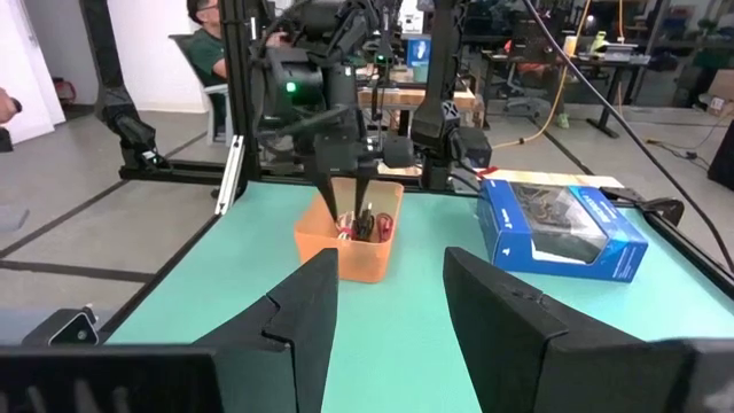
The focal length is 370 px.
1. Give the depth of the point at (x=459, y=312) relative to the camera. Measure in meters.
The point at (x=459, y=312) sits about 0.093 m away.
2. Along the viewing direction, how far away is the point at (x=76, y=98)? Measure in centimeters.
That's 391.9 cm.
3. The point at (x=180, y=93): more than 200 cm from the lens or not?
Yes
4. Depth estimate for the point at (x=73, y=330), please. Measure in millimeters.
Approximately 349 mm.
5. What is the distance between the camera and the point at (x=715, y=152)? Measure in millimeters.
I'd estimate 3062 mm.
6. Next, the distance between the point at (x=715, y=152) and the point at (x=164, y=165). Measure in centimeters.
Around 405.2 cm, point to point.
